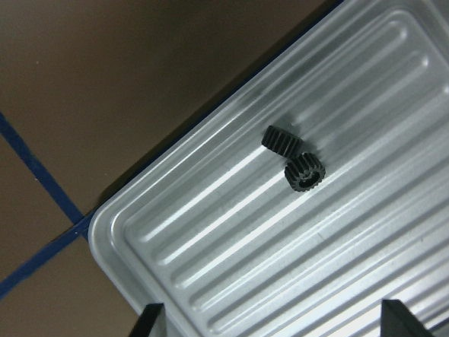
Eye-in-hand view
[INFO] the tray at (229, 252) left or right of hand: left
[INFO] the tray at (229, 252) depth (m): 0.23
